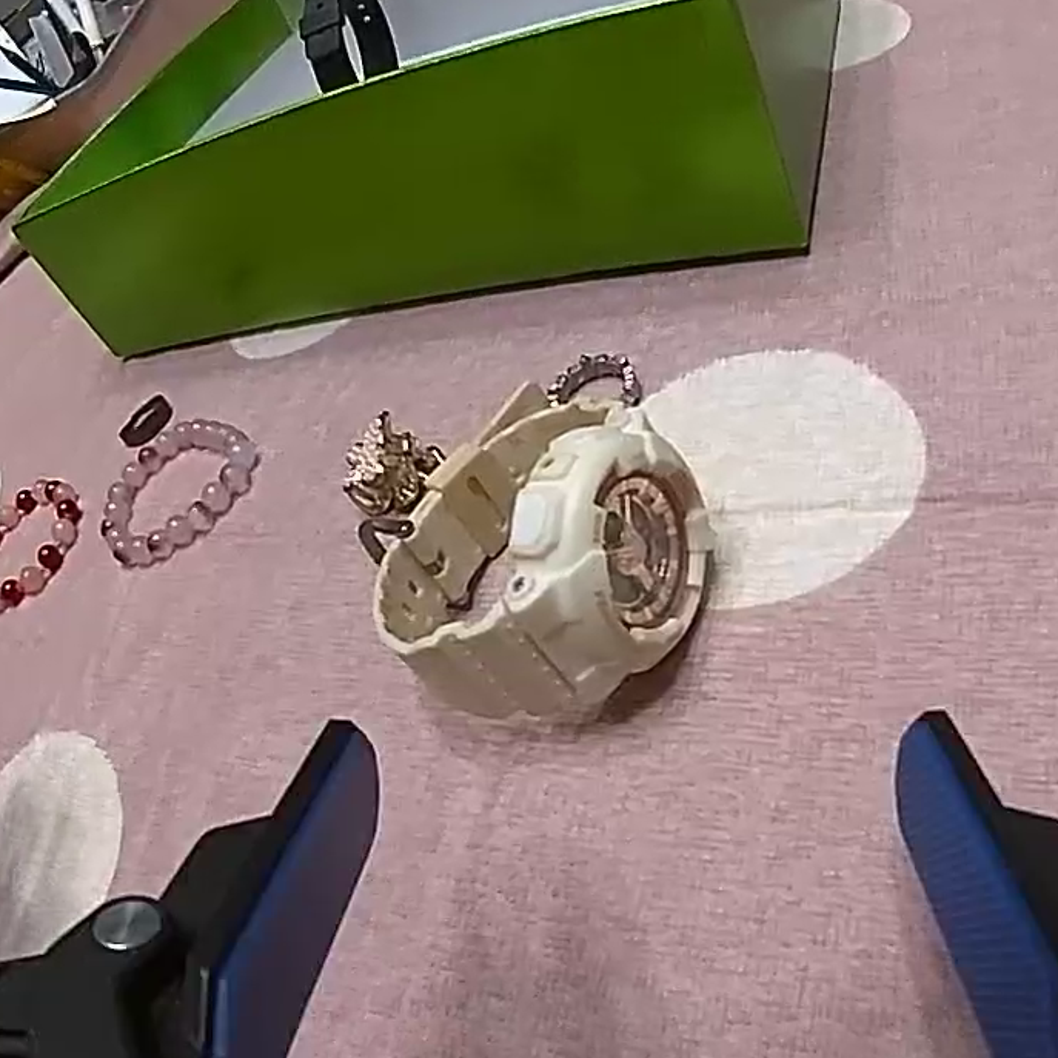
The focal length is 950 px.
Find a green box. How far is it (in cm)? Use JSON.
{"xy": [618, 34], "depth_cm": 19.5}
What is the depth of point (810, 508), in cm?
18.6
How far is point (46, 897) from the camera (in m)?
0.183
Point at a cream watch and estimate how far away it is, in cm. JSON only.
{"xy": [575, 499], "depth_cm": 15.1}
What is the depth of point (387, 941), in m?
0.154
